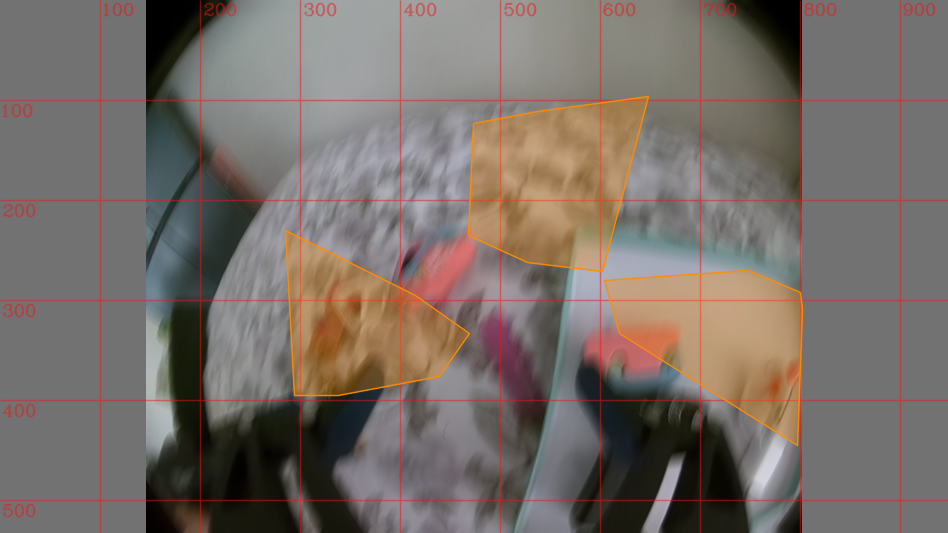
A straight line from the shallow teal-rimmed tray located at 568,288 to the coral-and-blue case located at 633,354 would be 6.3cm long.
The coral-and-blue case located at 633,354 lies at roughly 13.5cm from the camera.
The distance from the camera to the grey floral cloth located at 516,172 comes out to 25.6cm.
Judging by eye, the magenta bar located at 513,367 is 17.2cm from the camera.
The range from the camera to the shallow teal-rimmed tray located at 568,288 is 15.8cm.
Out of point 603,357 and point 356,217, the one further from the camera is point 356,217.
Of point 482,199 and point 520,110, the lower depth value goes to point 482,199.
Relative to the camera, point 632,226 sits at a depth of 19.8cm.
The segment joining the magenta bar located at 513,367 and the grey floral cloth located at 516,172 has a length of 20.3cm.
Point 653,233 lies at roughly 19.0cm from the camera.
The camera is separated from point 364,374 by 8.8cm.
